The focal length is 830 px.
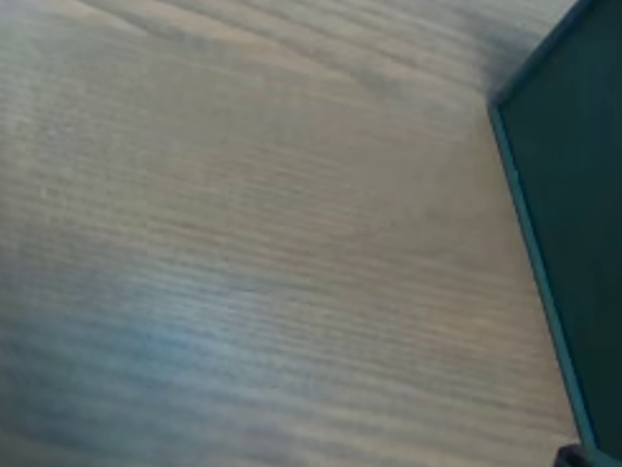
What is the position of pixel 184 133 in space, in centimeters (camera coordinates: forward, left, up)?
(27.9, 4.4, 3.4)

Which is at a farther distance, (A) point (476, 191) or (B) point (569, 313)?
(A) point (476, 191)

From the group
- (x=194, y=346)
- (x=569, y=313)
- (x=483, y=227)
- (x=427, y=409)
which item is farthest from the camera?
(x=483, y=227)

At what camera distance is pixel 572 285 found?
0.294m

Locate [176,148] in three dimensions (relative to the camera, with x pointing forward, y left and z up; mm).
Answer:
(274, 46, 29)

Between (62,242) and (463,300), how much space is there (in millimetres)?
136

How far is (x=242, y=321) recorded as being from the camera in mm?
249

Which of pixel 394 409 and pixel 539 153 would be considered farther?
pixel 539 153

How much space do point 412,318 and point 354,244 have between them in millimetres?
30

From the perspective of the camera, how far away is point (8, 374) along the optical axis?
20.8 centimetres

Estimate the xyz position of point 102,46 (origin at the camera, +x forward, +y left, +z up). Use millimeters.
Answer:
(285, 74, 67)

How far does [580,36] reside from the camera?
310 mm

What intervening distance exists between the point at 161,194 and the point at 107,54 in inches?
2.42

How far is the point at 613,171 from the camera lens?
28.5 cm

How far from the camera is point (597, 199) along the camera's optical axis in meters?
0.288

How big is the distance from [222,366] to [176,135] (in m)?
0.084

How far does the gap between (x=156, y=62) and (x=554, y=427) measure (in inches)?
7.04

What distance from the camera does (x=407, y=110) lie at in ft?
1.098

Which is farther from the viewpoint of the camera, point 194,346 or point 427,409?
point 427,409

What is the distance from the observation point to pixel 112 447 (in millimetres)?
210

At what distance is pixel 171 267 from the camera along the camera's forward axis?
248 millimetres

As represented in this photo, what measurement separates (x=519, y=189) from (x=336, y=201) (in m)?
0.078

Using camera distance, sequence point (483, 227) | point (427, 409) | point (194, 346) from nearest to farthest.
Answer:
point (194, 346)
point (427, 409)
point (483, 227)
